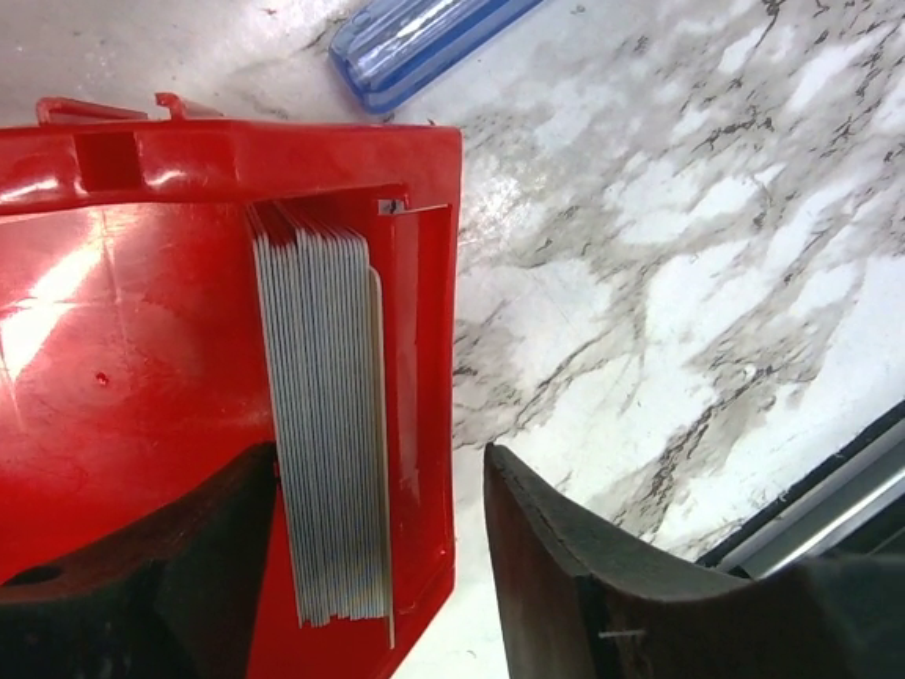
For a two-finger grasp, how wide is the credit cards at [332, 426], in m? 0.022 m
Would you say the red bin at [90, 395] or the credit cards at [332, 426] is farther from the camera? The red bin
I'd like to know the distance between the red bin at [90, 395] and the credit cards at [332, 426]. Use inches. 3.2 in
